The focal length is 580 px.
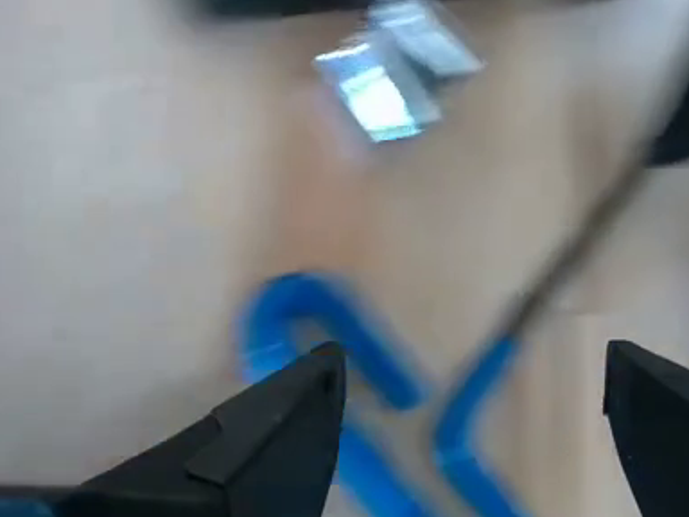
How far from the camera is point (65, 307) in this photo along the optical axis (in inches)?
4.59

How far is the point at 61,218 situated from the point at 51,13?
4.3 cm

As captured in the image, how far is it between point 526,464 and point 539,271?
57 millimetres

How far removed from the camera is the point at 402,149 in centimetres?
16.0

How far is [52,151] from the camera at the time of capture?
0.400 feet

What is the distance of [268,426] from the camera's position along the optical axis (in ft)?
0.236

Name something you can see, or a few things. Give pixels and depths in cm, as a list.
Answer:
- blue handle (379, 485): 13.5 cm

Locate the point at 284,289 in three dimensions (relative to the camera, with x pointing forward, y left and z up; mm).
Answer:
(136, 13, -7)

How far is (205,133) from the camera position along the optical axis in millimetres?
136

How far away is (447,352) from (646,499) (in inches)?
2.84

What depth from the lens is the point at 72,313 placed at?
0.117m

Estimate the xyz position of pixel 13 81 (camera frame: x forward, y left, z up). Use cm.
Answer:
(12.2, 6.3, 3.4)

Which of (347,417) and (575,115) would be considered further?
(575,115)

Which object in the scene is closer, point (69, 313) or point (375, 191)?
point (69, 313)

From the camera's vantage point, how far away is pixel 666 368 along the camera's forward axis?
0.085 metres

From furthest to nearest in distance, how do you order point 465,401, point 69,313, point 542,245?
point 542,245 → point 465,401 → point 69,313

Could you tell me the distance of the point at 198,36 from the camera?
141mm

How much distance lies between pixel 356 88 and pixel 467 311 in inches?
2.62
